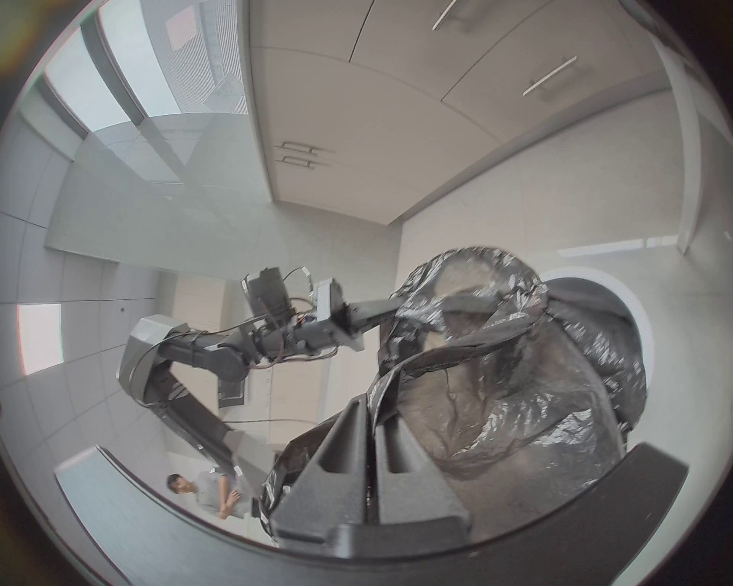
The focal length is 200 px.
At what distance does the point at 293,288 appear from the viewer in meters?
0.95

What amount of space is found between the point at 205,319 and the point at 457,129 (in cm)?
286.0

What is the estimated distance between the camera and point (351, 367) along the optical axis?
62.98 inches

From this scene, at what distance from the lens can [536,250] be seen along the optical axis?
16.05 inches

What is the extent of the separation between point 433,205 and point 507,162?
43.1 centimetres

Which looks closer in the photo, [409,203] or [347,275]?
[409,203]

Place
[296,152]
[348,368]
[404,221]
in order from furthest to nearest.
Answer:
[348,368] > [404,221] > [296,152]

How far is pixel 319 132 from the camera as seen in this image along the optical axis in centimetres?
48.0

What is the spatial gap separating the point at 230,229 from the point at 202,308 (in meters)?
1.86

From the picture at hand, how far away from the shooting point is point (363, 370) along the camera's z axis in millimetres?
1350

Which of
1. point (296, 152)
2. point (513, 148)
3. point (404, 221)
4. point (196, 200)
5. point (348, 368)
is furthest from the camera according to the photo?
point (348, 368)

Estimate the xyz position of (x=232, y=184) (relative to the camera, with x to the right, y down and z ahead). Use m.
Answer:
(-0.691, -0.566, 0.827)

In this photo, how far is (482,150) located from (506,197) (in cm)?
16.5

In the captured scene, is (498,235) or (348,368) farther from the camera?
(348,368)

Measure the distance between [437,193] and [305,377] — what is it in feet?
7.91

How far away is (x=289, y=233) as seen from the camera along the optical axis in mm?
942

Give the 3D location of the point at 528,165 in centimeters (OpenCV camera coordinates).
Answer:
(47.9, -37.8, 41.2)

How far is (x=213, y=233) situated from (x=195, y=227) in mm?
112

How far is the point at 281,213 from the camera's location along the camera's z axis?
36.41 inches

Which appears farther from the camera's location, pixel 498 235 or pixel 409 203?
pixel 409 203

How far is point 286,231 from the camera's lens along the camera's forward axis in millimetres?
934

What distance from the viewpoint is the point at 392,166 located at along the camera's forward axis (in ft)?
2.00

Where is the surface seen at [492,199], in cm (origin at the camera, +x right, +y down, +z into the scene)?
(42.4, -31.5, 55.5)
